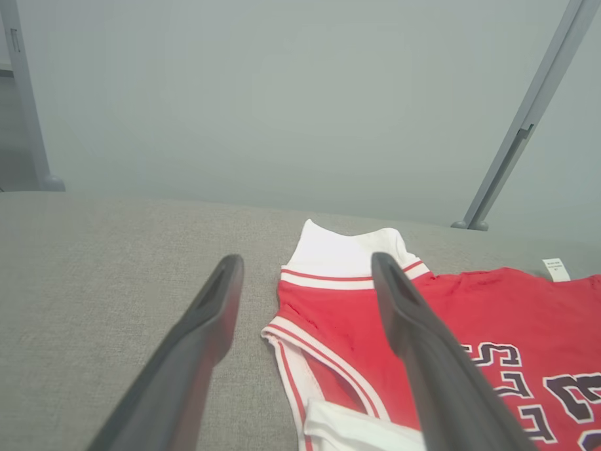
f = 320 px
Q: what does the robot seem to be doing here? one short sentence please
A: it seems to be handling or folding clothes on a table.
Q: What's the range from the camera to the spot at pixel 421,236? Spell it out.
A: seventeen inches
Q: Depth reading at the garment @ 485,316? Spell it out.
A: twelve inches
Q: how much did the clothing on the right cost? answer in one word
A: unknown
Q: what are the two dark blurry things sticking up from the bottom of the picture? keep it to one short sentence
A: they look like the fingers of the gripper.
